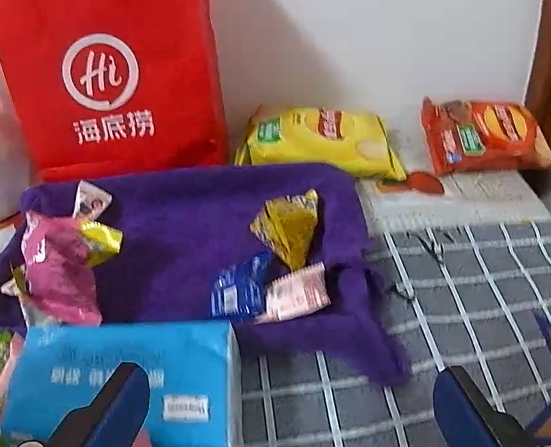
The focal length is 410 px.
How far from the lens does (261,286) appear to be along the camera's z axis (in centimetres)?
32.0

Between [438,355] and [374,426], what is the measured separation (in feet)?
0.237

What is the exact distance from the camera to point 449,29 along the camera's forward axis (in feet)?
1.579

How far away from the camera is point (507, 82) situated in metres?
0.528

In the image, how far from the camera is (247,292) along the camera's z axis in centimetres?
31.1

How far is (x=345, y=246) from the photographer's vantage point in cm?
32.6

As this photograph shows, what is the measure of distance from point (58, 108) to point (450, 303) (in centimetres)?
43.6

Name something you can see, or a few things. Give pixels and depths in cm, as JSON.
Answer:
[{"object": "blue tissue pack", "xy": [189, 364], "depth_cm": 22.8}, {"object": "purple fleece cloth", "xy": [184, 218], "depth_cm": 41.9}]

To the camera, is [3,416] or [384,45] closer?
[3,416]

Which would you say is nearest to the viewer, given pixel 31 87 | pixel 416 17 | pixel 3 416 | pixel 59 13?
pixel 3 416

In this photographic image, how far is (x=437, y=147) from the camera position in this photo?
0.484m

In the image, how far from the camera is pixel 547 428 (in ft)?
0.723

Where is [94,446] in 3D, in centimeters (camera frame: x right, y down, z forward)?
(-3.8, 4.5, 7.0)

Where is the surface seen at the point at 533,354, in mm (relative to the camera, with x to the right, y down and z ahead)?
(208, 102, 272)

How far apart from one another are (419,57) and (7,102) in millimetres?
547

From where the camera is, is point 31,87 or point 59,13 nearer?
point 59,13

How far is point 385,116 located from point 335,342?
38.2cm

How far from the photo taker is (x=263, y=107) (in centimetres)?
52.4
